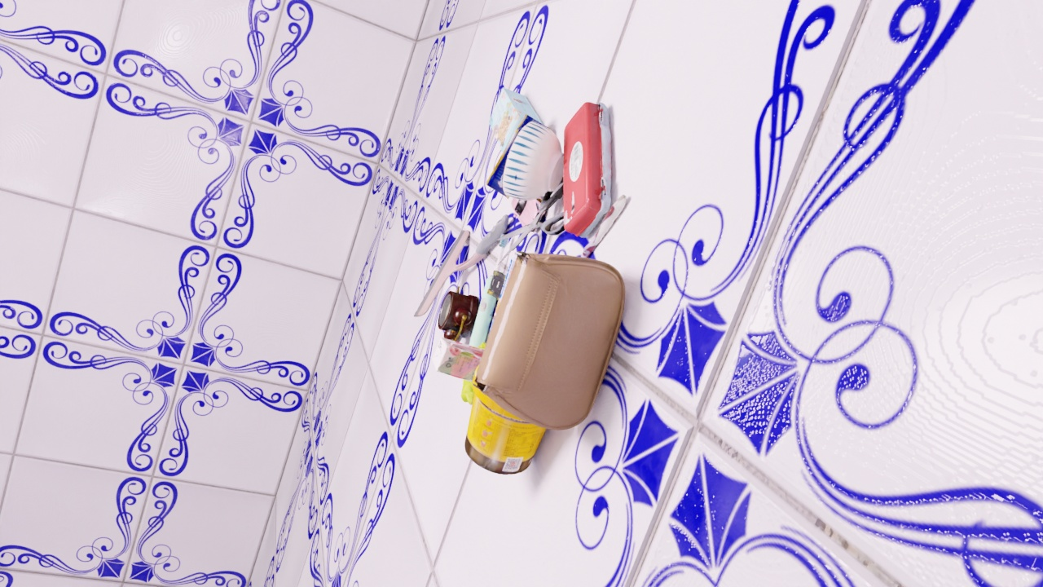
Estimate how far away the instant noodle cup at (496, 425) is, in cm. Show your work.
Opposite edges: (461, 391), (539, 444)
Real size parallel to the image plane ≈ 12.4 cm
Apparent size = √((539 - 461)² + (444 - 391)²) = 94 px
Focal length ≈ 750 px
Depth = focal length · real size / apparent size = 750 · 12.4 / 94 = 98.9 cm
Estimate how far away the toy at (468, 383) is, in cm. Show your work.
Opposite edges: (482, 342), (469, 404)
Real size parallel to the image plane ≈ 10.6 cm
Apparent size = √((482 - 469)² + (404 - 342)²) = 63 px
Depth = focal length · real size / apparent size = 750 · 10.6 / 63 = 126.2 cm
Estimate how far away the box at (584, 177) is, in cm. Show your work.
Opposite edges: (587, 102), (587, 237)
Real size parallel to the image plane ≈ 18.8 cm
Apparent size = 237 - 102 = 135 px
Depth = focal length · real size / apparent size = 750 · 18.8 / 135 = 104.4 cm
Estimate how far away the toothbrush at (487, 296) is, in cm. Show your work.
Opposite edges: (505, 246), (475, 347)
Real size parallel to the image plane ≈ 18.2 cm
Apparent size = √((505 - 475)² + (347 - 246)²) = 105 px
Depth = focal length · real size / apparent size = 750 · 18.2 / 105 = 130.0 cm
